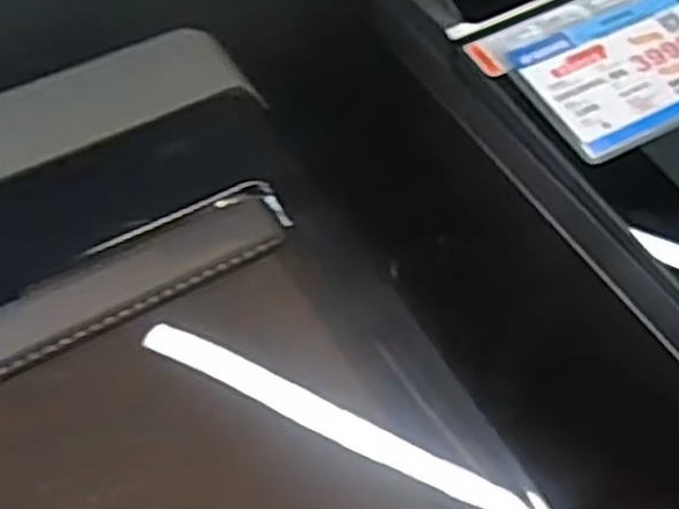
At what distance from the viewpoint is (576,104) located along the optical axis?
54.9cm

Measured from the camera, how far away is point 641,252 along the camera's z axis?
48.9 cm

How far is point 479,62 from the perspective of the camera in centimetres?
57.6

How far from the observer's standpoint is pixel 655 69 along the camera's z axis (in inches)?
22.21

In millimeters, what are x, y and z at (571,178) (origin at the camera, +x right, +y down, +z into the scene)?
(144, -47, 527)

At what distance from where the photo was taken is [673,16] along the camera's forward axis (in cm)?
58.6

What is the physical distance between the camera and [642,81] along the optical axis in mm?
558

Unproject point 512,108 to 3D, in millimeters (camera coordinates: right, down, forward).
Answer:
(113, -93, 557)

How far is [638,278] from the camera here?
0.50 meters

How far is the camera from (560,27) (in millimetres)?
593

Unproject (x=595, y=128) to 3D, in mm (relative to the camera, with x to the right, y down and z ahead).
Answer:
(162, -79, 535)

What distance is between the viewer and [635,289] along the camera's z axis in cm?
51.0

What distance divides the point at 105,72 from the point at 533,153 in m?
0.27
